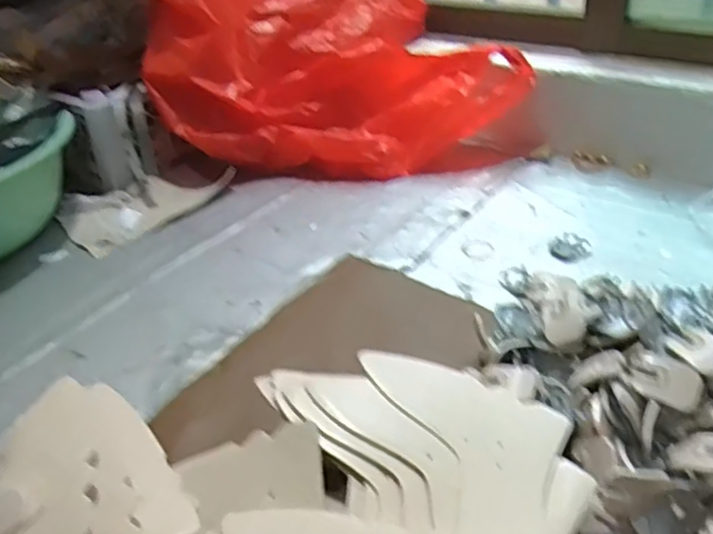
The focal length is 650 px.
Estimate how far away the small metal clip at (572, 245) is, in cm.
65.8
